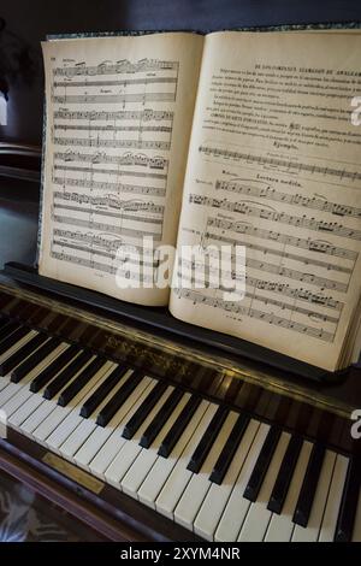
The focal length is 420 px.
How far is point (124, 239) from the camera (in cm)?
48.7
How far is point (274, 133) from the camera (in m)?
0.40
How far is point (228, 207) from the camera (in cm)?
42.9
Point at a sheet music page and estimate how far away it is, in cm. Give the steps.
Location: (114, 158)
Endpoints: (100, 290), (131, 37)
Size in pixels = sqrt((131 - 100)^2 + (290 - 37)^2) = 255 px
Physical size ≈ 28.9 cm
Distance from the camera = focal length * physical size / size in pixels = 420 * 28.9 / 255 = 47.6 cm
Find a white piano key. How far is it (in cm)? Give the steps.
Location: (224, 488)
Endpoints: (200, 535), (256, 420)
Size in pixels = sqrt((256 - 200)^2 + (535 - 420)^2) = 128 px
Physical size ≈ 12.8 cm
Distance from the camera = focal length * physical size / size in pixels = 420 * 12.8 / 128 = 42.0 cm
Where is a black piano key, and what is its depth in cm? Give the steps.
Location: (309, 485)
Endpoints: (299, 524), (319, 444)
Size in pixels = sqrt((319 - 299)^2 + (524 - 444)^2) = 82 px
Physical size ≈ 8.3 cm
Distance from the camera = focal length * physical size / size in pixels = 420 * 8.3 / 82 = 42.5 cm
